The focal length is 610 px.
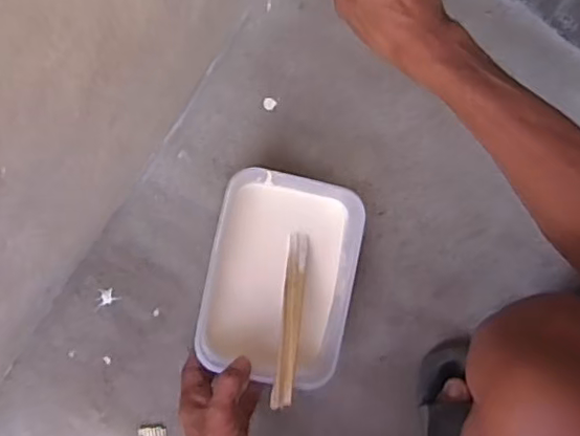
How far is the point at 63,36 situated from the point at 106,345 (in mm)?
435

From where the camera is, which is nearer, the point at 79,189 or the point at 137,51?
the point at 137,51

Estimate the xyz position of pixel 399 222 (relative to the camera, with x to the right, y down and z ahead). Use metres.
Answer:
(0.120, 0.005, 0.674)

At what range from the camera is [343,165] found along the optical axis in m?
0.672

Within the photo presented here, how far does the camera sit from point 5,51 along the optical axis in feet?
0.842

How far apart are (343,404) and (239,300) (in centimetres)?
16.3

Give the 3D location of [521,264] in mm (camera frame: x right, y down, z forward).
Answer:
(243, 49, 643)

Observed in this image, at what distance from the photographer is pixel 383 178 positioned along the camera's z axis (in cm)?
67.3

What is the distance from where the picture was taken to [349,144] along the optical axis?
66.9cm

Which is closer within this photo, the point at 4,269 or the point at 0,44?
the point at 0,44

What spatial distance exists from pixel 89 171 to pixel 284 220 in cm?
23.1

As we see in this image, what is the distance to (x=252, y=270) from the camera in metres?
0.643

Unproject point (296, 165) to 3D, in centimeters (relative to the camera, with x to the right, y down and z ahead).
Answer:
(0.7, -5.8, 67.1)

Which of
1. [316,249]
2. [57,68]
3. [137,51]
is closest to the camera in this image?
[57,68]

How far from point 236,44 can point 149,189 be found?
0.179m

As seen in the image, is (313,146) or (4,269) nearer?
(4,269)

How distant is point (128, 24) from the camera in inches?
14.32

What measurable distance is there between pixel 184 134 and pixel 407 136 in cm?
24.1

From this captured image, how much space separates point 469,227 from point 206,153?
29.6cm

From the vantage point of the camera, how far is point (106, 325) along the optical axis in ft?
2.160

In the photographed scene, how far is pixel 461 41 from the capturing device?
17.53 inches

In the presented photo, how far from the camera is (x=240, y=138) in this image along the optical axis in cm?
66.7

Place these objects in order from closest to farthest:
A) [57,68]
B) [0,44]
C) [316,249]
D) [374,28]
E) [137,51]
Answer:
[0,44] < [57,68] < [137,51] < [374,28] < [316,249]
